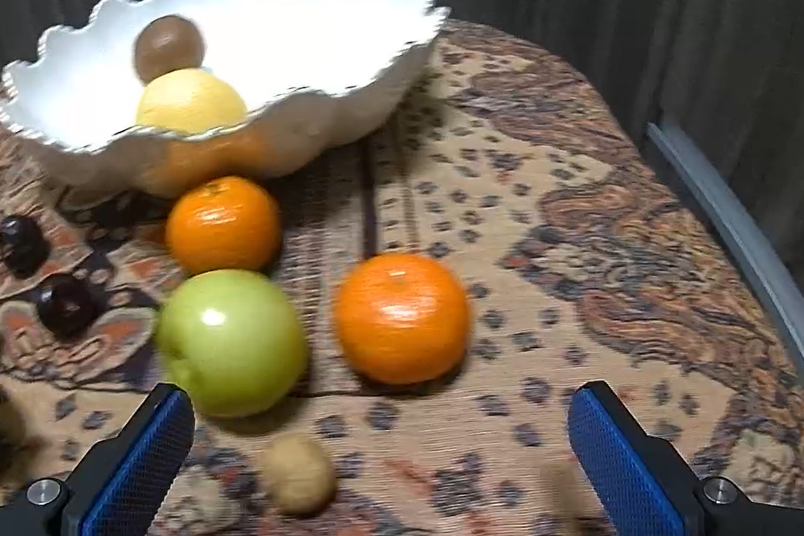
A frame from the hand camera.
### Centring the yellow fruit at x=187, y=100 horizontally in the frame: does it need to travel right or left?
right

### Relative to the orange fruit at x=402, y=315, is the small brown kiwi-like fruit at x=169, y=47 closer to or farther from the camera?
farther

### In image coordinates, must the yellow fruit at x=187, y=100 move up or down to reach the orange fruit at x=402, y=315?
down

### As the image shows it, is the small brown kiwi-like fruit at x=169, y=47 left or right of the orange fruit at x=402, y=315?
left

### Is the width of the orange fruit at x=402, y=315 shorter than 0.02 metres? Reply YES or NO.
NO

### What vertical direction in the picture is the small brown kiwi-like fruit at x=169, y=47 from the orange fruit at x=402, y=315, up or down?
up

